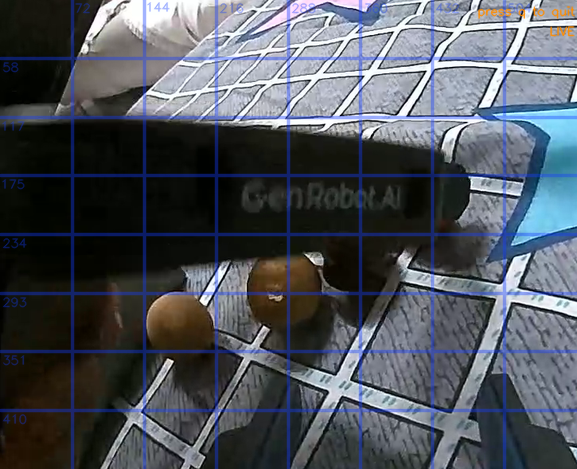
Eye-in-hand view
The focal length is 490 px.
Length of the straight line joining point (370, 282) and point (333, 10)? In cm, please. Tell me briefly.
Approximately 27.4 centimetres.

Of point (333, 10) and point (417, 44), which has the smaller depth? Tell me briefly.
Point (417, 44), it seems.

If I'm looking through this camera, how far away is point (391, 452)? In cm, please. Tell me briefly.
The camera is 12.4 centimetres from point (391, 452).

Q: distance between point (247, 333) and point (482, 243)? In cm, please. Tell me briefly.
I get 9.0 centimetres.

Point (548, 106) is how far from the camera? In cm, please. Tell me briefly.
17.9 centimetres, roughly.

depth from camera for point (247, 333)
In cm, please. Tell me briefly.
It's 17.9 centimetres away.

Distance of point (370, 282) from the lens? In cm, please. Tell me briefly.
It's 16.6 centimetres away.

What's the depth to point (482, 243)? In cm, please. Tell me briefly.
Point (482, 243) sits about 15.3 centimetres away.

